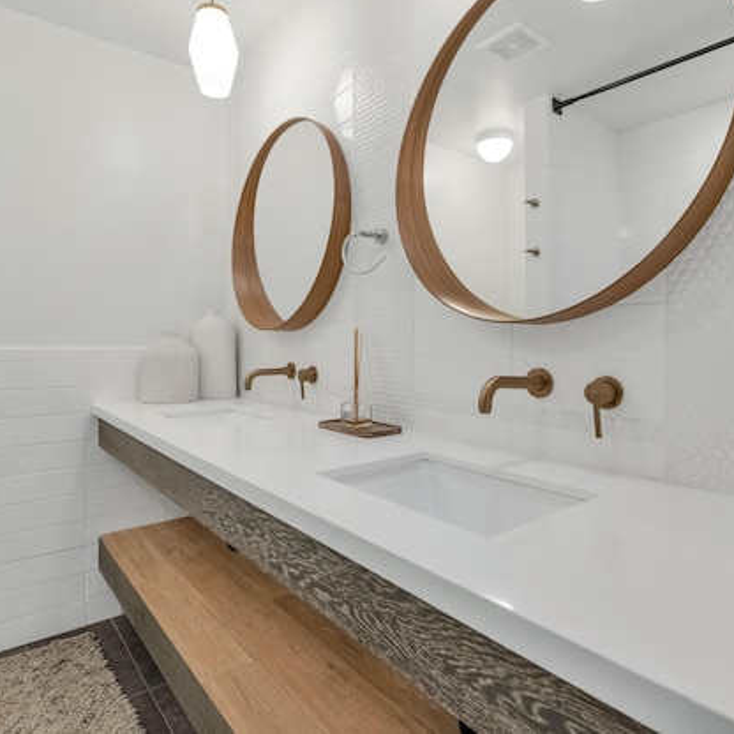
Question: What is the depth value of the large round mirror at (292,226)?
Answer: 206 cm

Question: How far away does the undermount sink at (461,493) sit from the point where this was shot?
Answer: 132 cm

Question: Can you tell how far the wooden mirror frame at (247,242) is from the camera?
Answer: 231 cm

Question: Is it more than 100 cm from the camera to pixel (106,517)?
Answer: yes

Question: Can you tell me which is farther away, pixel (44,239) or pixel (611,344)?
Answer: pixel (44,239)

Question: How much distance separates the camera from pixel (569,244)?
Answer: 127 cm

Question: Please estimate how far the wooden mirror frame at (247,242) lies from the undermount sink at (461,493).
Answer: 138 cm

